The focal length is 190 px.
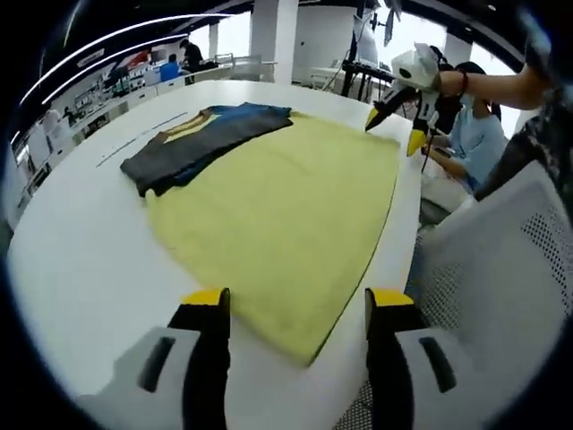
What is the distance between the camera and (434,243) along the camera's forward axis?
15.8cm

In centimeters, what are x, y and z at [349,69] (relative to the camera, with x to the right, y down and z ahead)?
(25.8, -67.0, 68.5)

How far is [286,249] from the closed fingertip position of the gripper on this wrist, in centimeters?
3.7

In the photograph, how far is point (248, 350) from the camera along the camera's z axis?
0.098 metres

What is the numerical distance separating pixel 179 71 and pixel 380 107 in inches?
107.10

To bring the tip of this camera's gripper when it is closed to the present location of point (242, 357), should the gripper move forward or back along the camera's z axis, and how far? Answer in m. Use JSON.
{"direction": "back", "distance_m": 0.030}

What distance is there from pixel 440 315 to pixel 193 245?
21.6cm

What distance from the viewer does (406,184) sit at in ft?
0.766

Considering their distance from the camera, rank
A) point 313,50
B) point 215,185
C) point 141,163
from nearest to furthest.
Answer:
point 215,185, point 141,163, point 313,50

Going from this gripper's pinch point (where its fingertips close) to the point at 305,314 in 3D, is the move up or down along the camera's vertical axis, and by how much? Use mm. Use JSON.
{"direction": "down", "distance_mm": 23}

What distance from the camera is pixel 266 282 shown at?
0.135 m

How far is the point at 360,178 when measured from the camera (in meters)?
0.231

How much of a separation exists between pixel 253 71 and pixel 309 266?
9.615 ft

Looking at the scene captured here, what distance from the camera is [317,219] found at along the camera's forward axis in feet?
0.591

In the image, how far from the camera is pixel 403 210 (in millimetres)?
198

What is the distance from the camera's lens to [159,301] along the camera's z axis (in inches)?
4.34

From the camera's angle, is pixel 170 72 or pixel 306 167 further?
pixel 170 72

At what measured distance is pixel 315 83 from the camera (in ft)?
8.401

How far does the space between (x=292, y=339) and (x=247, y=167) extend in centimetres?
19.6

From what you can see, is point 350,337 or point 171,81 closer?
point 350,337

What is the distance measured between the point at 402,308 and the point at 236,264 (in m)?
0.122

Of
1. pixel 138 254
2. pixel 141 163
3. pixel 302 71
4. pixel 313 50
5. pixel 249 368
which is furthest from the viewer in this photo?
pixel 302 71

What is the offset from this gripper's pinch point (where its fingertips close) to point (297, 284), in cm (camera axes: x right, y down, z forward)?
(0.4, 0.5, 1.1)

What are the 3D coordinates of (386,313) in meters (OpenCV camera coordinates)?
(0.045, 0.051, 0.076)

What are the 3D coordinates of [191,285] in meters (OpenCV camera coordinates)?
(-0.082, 0.059, 0.125)

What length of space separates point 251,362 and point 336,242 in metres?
0.121

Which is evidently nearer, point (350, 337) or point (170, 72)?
point (350, 337)
